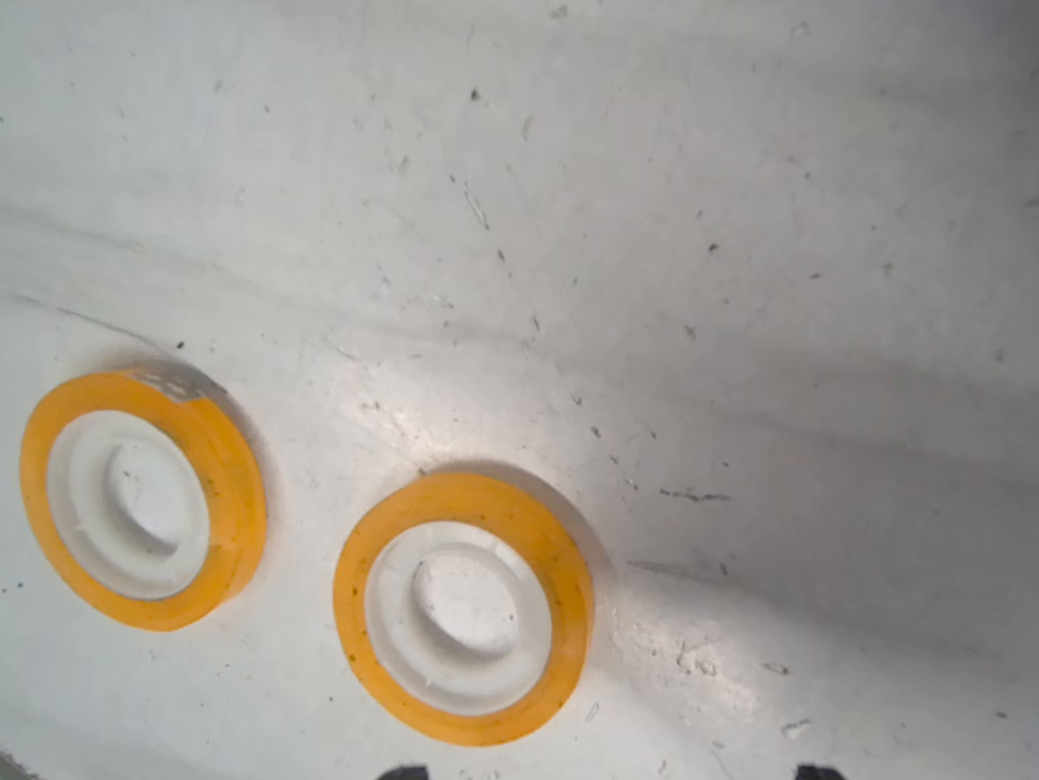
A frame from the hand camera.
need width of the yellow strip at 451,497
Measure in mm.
54
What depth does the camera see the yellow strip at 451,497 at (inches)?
4.7
